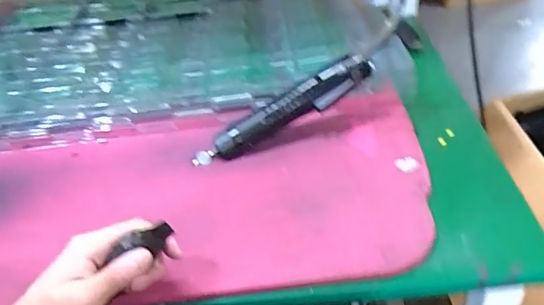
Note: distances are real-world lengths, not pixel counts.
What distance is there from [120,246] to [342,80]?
301 millimetres

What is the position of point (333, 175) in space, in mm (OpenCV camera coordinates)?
(66, 24, 516)

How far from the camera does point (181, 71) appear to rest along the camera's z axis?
689 millimetres

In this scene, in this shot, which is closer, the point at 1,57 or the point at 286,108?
the point at 286,108

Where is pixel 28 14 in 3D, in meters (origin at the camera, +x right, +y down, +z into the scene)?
(-0.432, -0.245, 0.901)

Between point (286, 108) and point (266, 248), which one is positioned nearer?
point (266, 248)

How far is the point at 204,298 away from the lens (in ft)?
1.377

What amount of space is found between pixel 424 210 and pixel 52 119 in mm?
461

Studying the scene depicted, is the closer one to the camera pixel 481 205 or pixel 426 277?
pixel 426 277

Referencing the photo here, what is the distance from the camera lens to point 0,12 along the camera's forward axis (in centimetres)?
94.3

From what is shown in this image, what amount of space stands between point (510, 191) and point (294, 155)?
0.232 m

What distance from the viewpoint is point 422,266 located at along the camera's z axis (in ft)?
1.349

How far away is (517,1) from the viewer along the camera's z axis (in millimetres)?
2491

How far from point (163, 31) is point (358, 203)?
0.493 m

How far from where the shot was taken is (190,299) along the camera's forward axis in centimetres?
42.0

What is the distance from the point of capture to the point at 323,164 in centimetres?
53.2

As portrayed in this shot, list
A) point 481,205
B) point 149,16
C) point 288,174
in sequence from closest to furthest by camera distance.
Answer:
1. point 481,205
2. point 288,174
3. point 149,16

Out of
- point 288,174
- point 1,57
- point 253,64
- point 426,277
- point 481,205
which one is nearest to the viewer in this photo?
point 426,277

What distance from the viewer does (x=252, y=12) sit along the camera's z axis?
856mm

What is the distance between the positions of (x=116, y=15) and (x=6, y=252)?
0.509 meters

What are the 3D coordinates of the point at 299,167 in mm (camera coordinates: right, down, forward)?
(31, 17, 531)

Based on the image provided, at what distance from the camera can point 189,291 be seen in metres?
0.421

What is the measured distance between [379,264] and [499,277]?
10.5 centimetres
